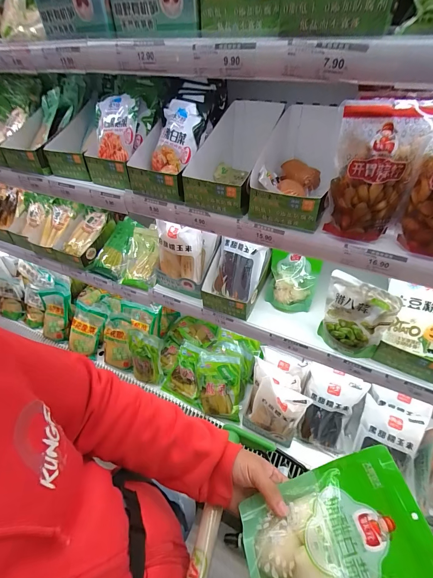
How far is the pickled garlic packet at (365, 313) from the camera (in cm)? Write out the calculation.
Opposite edges: (327, 290), (394, 320)
Physical size ≈ 16.6 cm
Apparent size = √((394 − 327)² + (320 − 290)²) = 73 px
Focal length ≈ 290 px
Depth = focal length × physical size / apparent size = 290 × 16.6 / 73 = 65.9 cm
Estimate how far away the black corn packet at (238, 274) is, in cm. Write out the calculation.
Opposite edges: (248, 242), (234, 300)
Physical size ≈ 16.5 cm
Apparent size = √((248 − 234)² + (300 − 242)²) = 60 px
Depth = focal length × physical size / apparent size = 290 × 16.5 / 60 = 79.8 cm
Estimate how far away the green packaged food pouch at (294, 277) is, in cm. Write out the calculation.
Opposite edges: (297, 254), (283, 311)
Physical size ≈ 16.4 cm
Apparent size = √((297 − 283)² + (311 − 254)²) = 59 px
Depth = focal length × physical size / apparent size = 290 × 16.4 / 59 = 80.6 cm
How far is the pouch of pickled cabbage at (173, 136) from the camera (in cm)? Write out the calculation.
Opposite edges: (188, 101), (169, 174)
Physical size ≈ 16.4 cm
Apparent size = √((188 − 169)² + (174 − 101)²) = 75 px
Depth = focal length × physical size / apparent size = 290 × 16.4 / 75 = 63.4 cm
